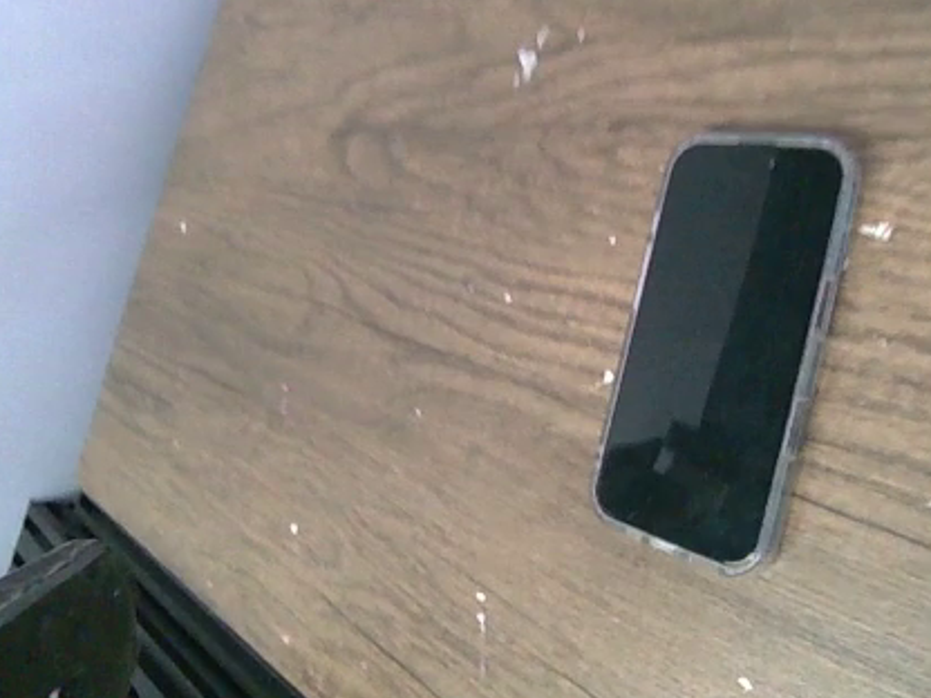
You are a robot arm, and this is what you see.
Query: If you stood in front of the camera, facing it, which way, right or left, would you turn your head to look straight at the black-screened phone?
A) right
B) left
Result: B
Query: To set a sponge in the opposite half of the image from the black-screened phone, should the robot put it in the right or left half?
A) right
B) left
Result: B
